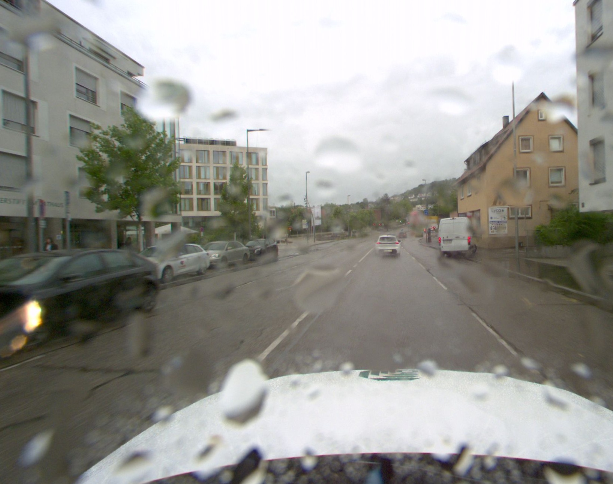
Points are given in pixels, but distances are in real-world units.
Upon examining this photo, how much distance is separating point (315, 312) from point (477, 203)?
2857 centimetres

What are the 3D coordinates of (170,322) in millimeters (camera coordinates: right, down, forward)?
(-2421, 1474, 7542)

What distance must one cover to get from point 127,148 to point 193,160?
61243 mm

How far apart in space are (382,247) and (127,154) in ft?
49.3

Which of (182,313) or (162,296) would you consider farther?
(162,296)

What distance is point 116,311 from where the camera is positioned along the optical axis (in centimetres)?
814

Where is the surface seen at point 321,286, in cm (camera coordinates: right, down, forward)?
(53, 130, 1099)

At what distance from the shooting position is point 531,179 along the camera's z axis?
2655 centimetres

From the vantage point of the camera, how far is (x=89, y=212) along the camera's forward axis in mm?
26064

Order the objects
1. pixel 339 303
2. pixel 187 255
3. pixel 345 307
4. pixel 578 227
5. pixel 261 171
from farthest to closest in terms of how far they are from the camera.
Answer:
pixel 261 171
pixel 578 227
pixel 187 255
pixel 339 303
pixel 345 307

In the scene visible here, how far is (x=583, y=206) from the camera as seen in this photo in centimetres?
1334

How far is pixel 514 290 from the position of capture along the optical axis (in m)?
8.57

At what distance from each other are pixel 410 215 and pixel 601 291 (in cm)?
5048

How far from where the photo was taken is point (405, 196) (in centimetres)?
5673

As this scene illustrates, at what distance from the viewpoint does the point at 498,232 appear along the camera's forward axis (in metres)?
27.3

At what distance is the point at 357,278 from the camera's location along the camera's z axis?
12100 mm

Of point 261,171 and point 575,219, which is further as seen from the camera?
point 261,171

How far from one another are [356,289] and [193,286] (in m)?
5.98

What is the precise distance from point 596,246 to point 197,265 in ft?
75.5

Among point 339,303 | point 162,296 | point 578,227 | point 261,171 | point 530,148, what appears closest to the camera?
point 339,303

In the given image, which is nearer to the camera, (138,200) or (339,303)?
(339,303)

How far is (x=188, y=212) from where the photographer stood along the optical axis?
80487 millimetres

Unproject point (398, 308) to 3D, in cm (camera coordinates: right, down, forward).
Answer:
(187, 133, 708)
